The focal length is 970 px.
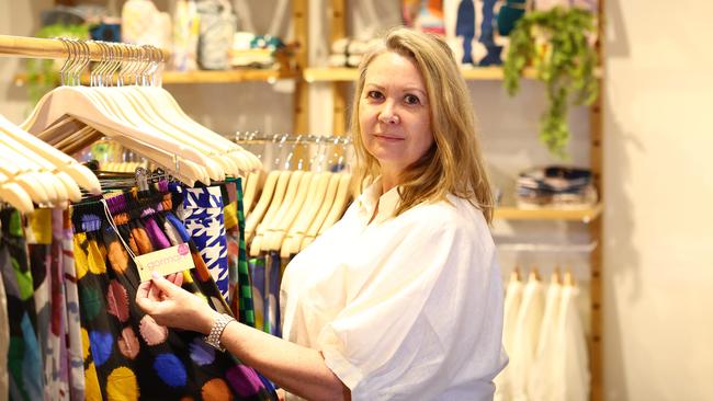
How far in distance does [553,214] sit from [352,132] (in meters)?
1.78

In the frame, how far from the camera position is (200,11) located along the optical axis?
404 cm

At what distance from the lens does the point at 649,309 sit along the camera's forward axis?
4062 millimetres

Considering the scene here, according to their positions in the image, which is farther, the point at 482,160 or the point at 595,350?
the point at 595,350

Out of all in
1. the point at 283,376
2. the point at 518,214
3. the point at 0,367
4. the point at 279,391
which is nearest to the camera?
the point at 0,367

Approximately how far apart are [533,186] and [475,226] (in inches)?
81.8

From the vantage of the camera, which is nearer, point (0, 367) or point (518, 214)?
point (0, 367)

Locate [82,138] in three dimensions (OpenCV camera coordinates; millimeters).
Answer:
(-524, -119, 1854)

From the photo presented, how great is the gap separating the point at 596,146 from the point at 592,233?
37cm

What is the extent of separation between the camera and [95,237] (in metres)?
1.66

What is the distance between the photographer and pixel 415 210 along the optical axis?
1848mm

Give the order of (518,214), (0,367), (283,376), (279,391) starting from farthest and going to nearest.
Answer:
1. (518,214)
2. (279,391)
3. (283,376)
4. (0,367)

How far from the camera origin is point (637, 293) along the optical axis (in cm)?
407

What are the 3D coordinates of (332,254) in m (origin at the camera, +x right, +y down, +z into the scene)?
(-0.05, 0.11, 2.01)

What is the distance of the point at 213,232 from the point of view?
1929mm

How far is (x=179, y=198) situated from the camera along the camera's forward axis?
1.88 meters

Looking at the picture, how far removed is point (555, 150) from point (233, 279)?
204 cm

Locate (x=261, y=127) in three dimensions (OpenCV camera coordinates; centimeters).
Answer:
(-44, -34, 449)

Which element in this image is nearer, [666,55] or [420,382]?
[420,382]

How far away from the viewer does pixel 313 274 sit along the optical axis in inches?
78.0

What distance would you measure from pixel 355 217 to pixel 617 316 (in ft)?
7.53

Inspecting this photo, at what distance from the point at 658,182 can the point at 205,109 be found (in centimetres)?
207

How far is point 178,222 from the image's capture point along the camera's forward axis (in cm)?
183
